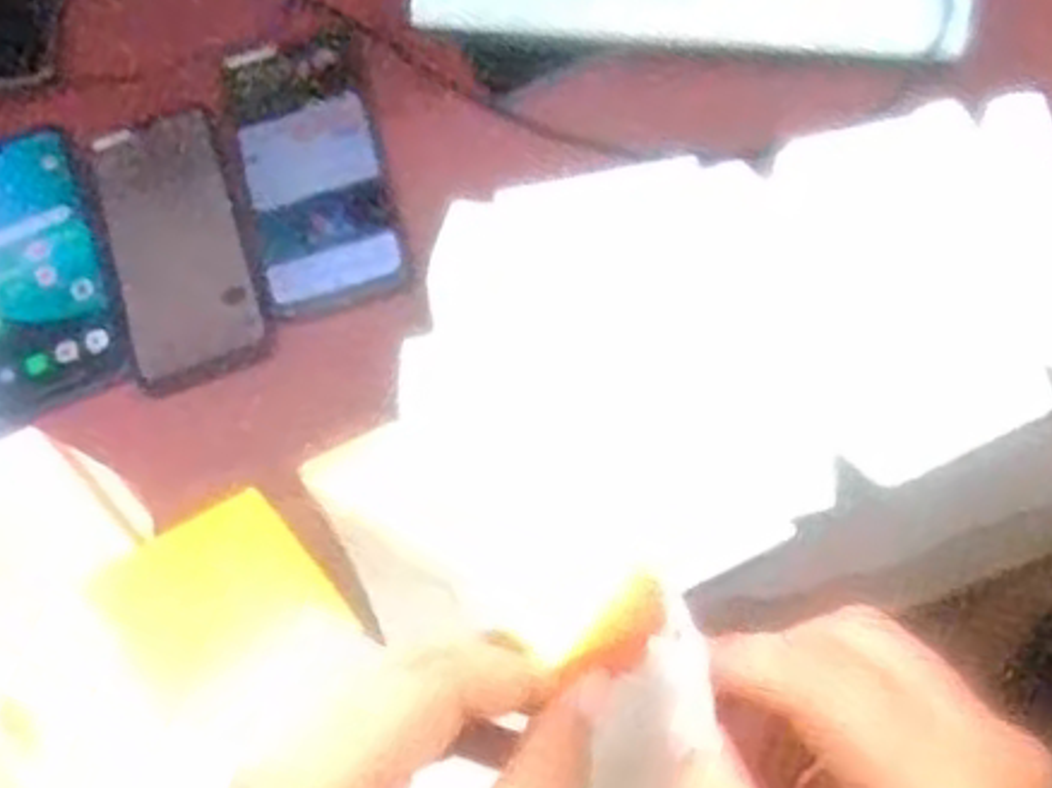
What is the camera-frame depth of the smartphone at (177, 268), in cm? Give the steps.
Edges: (149, 121), (207, 378)
Real size parallel to the image plane ≈ 14.3 cm
Size in pixels = √((207 − 149)² + (378 − 121)²) = 263 px
Focal length ≈ 1410 px
Distance from the camera = focal length × real size / size in pixels = 1410 × 14.3 / 263 = 76.7 cm
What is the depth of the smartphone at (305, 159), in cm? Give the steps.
Edges: (278, 44), (342, 306)
Real size parallel to the image plane ≈ 14.8 cm
Size in pixels = √((342 − 278)² + (306 − 44)²) = 270 px
Distance from the camera = focal length × real size / size in pixels = 1410 × 14.8 / 270 = 77.3 cm
